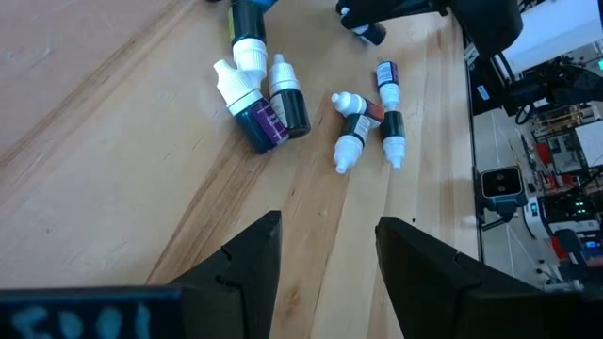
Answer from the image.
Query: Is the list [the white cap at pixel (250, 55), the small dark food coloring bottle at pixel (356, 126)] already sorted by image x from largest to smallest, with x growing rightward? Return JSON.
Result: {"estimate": "no"}
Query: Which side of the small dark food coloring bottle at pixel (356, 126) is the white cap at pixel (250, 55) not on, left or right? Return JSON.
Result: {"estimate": "right"}
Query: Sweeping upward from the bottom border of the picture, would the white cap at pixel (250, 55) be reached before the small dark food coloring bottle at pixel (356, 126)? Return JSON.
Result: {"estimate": "no"}
